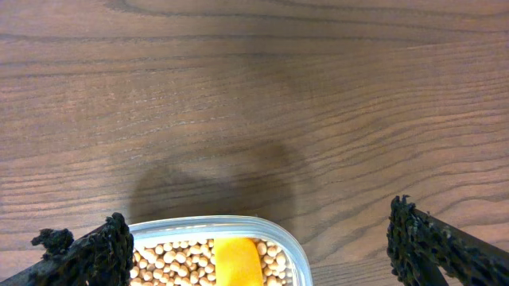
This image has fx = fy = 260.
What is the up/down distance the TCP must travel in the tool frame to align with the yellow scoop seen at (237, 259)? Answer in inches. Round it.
down: 3 inches
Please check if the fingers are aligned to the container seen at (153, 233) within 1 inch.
no
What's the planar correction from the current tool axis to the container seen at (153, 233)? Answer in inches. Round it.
left: 2 inches, down: 2 inches
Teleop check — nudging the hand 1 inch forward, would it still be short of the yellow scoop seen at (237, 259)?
yes
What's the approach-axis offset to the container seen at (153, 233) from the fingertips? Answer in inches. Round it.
~2 inches
